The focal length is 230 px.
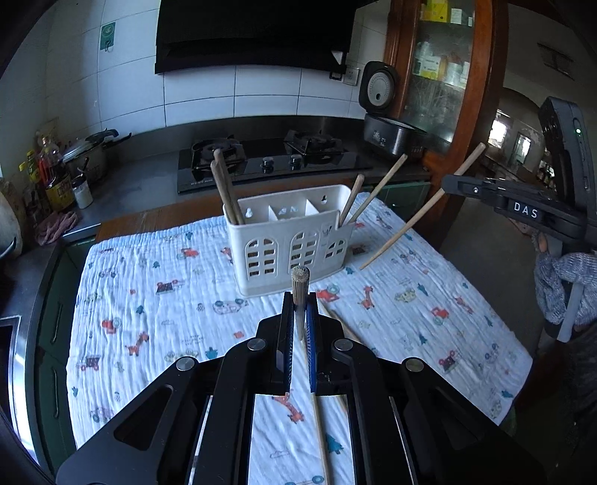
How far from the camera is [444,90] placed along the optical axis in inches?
32.29

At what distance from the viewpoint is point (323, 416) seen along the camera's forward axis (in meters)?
0.221

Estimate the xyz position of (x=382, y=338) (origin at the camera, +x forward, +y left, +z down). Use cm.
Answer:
(31.3, -12.4, 14.8)

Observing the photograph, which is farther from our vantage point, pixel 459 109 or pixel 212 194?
pixel 459 109

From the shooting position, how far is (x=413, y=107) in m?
1.041

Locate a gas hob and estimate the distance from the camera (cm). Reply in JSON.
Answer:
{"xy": [261, 160], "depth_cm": 83.0}

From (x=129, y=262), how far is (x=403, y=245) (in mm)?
599

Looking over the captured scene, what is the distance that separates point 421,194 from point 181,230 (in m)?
1.042

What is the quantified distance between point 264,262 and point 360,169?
698mm

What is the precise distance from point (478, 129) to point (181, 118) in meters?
1.383

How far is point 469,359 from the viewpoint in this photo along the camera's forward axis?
0.899 ft

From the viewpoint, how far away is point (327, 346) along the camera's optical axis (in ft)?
0.244

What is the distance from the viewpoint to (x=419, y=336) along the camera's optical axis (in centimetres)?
31.5

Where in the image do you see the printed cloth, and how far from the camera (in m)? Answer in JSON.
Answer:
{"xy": [149, 299], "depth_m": 0.321}

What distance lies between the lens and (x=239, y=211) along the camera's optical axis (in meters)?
0.245

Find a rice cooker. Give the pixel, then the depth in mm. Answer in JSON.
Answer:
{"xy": [388, 123], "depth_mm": 906}

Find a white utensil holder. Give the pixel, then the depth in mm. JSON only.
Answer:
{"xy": [291, 239], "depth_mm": 306}

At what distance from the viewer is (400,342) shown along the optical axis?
0.307 m

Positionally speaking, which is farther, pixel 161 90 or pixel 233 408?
pixel 161 90

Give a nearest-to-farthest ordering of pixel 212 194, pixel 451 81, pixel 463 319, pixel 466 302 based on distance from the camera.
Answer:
1. pixel 463 319
2. pixel 466 302
3. pixel 212 194
4. pixel 451 81

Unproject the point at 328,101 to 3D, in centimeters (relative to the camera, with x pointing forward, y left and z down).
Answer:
(108.9, -14.8, -76.3)

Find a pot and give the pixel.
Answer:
(90, 157)
